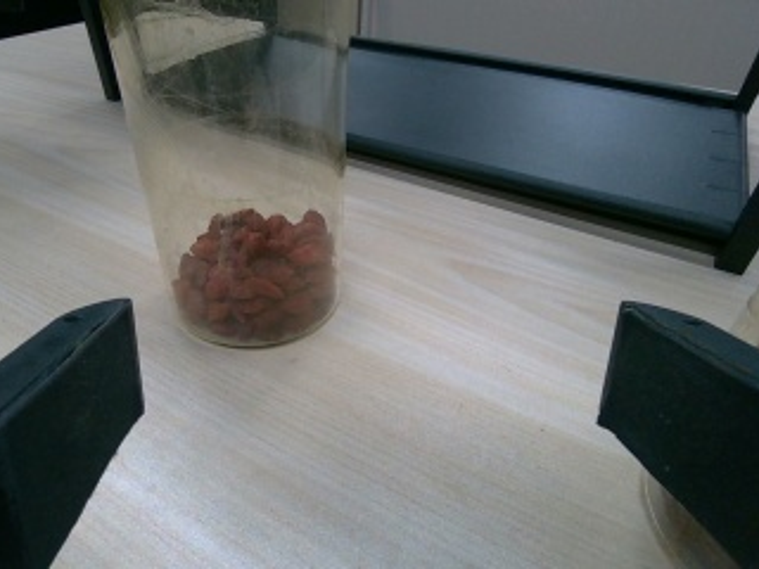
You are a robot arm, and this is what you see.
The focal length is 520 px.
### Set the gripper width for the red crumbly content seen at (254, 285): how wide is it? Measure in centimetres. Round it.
5 cm.

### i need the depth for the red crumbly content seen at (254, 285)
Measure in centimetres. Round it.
16 cm.

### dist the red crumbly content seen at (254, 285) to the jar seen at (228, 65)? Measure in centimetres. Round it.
7 cm.

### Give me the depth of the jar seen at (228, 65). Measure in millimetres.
127 mm.

